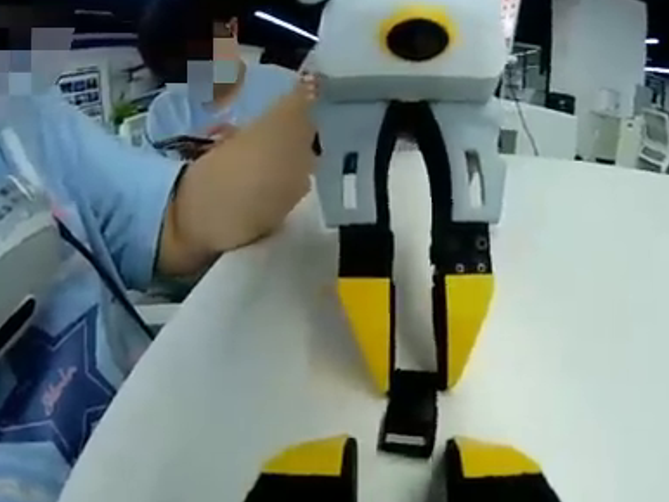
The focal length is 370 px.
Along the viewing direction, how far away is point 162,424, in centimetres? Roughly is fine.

approx. 14 centimetres

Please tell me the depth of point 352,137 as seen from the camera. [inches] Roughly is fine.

approx. 6 inches

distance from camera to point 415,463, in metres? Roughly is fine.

approx. 0.12 metres

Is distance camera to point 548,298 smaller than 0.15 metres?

no

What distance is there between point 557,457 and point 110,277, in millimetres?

approx. 279 millimetres

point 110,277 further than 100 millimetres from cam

yes

